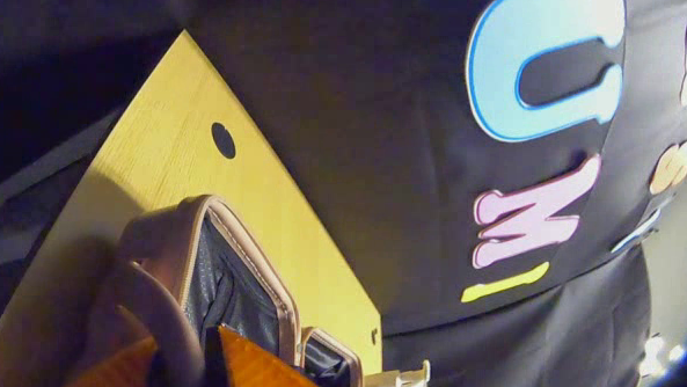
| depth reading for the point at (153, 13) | 42.1 cm. |
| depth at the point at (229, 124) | 51.7 cm. |
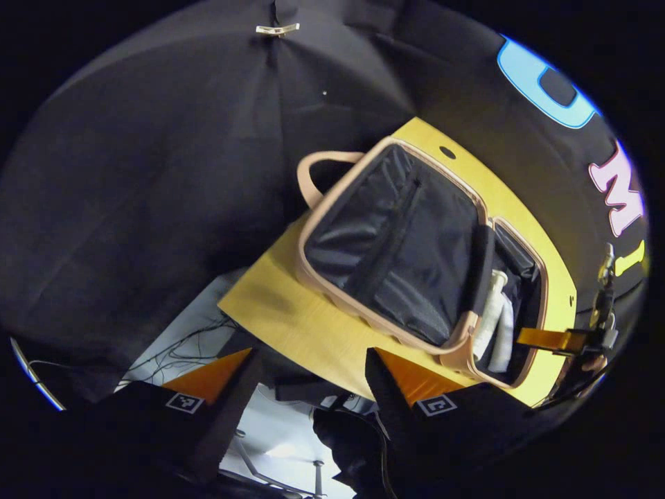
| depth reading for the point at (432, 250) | 28.8 cm. |
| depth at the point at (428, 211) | 30.9 cm. |
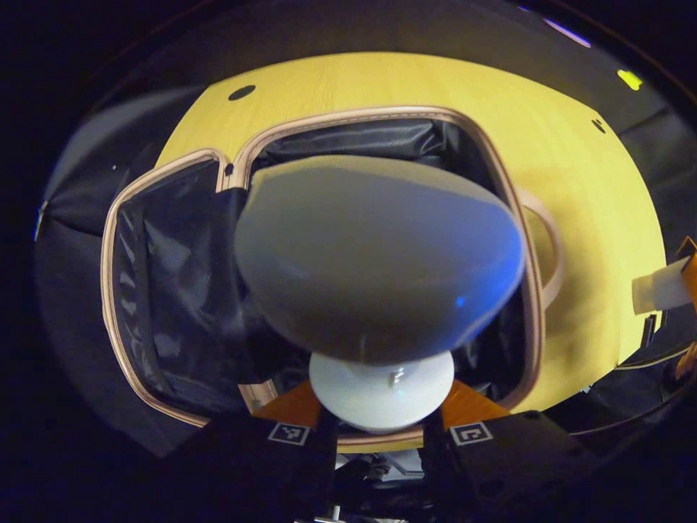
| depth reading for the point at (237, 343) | 18.4 cm. |
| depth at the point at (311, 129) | 19.1 cm. |
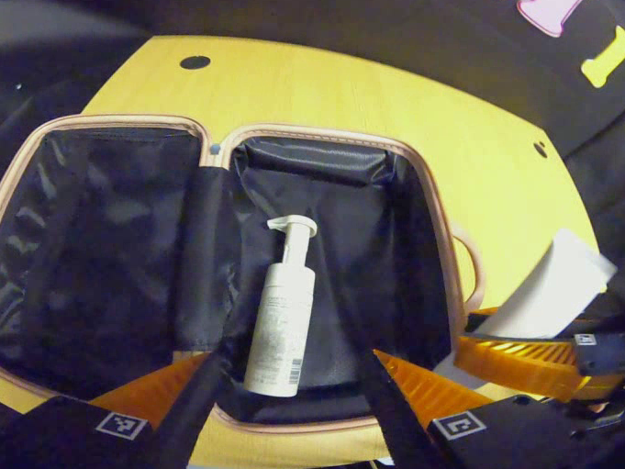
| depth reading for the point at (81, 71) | 39.0 cm. |
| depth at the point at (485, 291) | 37.8 cm. |
